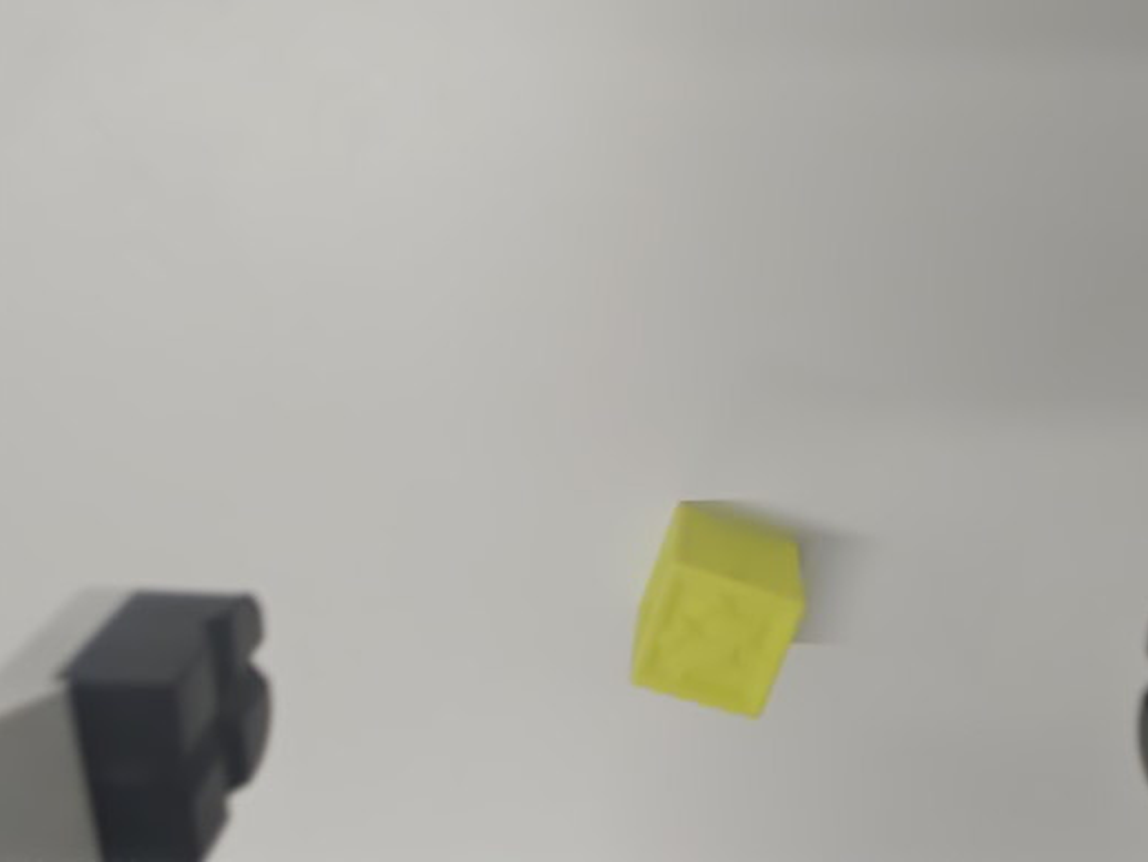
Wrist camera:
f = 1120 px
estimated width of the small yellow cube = 5.8 cm
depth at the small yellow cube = 42.9 cm
